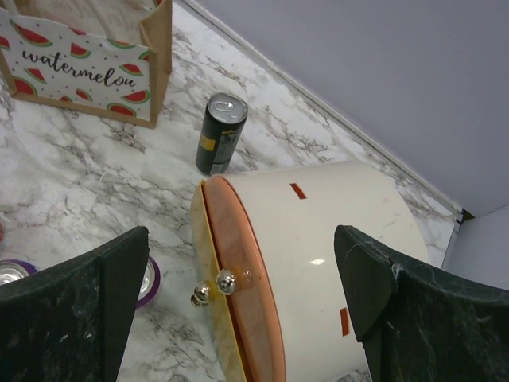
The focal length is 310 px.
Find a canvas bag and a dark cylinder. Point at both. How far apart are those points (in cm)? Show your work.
Canvas bag: pixel (87, 56), depth ≈ 42.0 cm
Dark cylinder: pixel (225, 117), depth ≈ 41.0 cm
Difference in the image plane ≈ 20.7 cm
Depth difference = 42.0 - 41.0 = 1.0 cm
Distance = sqrt(difference in the image plane^2 + depth difference^2) = sqrt(20.7^2 + 1.0^2) = 20.7 cm
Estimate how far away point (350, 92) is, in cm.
65.2
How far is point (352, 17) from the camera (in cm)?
55.3
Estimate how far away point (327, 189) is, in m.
0.29
